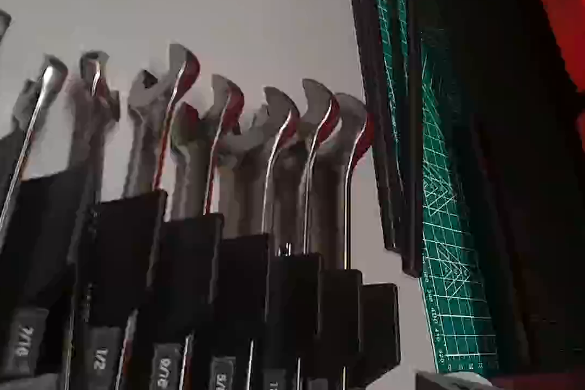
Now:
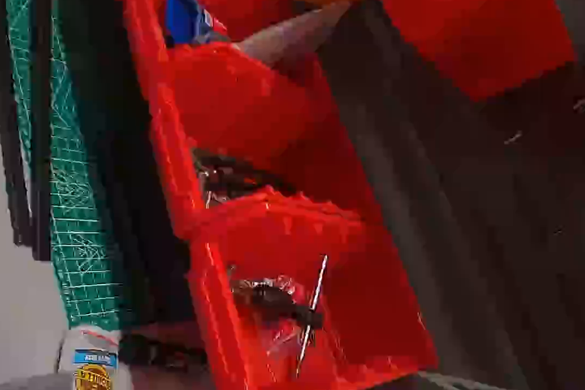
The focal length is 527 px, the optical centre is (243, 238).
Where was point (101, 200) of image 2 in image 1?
[462, 205]
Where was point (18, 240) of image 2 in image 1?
[388, 243]
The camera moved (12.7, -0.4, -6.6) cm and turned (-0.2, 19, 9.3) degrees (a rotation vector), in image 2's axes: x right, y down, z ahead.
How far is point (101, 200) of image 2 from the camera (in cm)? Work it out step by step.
Same point in image 1: (462, 205)
Lens distortion: small
Corrected for the turn = (462, 205) rotated by (0.2, -19, -9.3) degrees = (269, 187)
Parallax in x = 269 - 101 = 168 px
Pixels from centre = 269 - 243 = 26 px
Depth = (focal length · move right - pixels from centre · move ahead) / parallax = (527 · 12.7 - 26 · (-6.6)) / 168 = (6692.9 - (-171.6)) / 168 = 6864.5 / 168 = 40.9 cm
